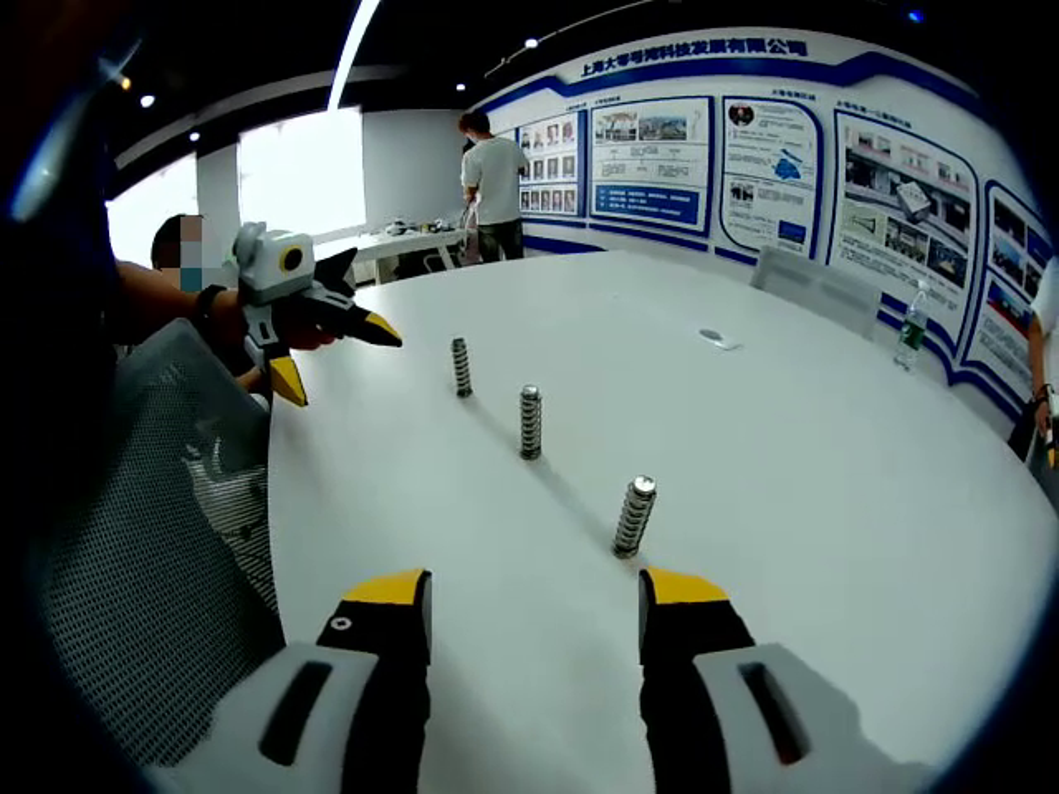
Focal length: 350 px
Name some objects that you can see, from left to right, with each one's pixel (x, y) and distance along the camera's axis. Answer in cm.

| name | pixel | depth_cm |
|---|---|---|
| white table | [379, 245] | 185.4 |
| metal spring | [459, 348] | 31.2 |
| metal spring | [530, 396] | 23.7 |
| metal spring | [641, 495] | 16.3 |

